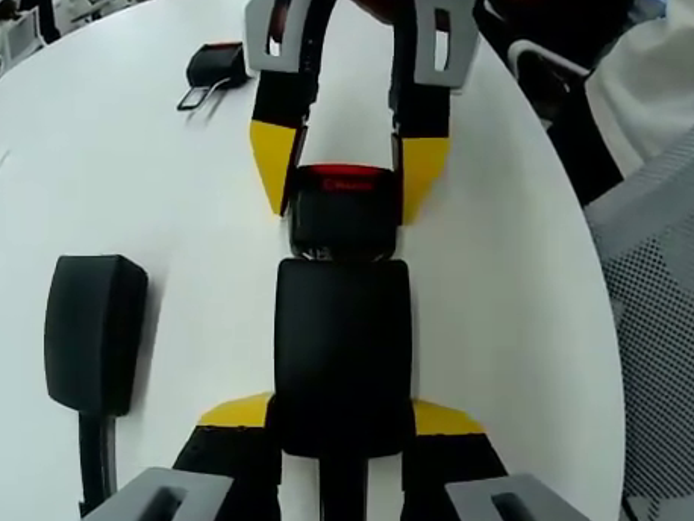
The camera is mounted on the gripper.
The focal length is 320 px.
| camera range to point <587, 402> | 4.8 in |
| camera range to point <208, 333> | 5.2 in |
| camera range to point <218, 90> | 8.2 in |
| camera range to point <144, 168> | 6.8 in |
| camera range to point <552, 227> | 6.6 in |
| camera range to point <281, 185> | 5.4 in |
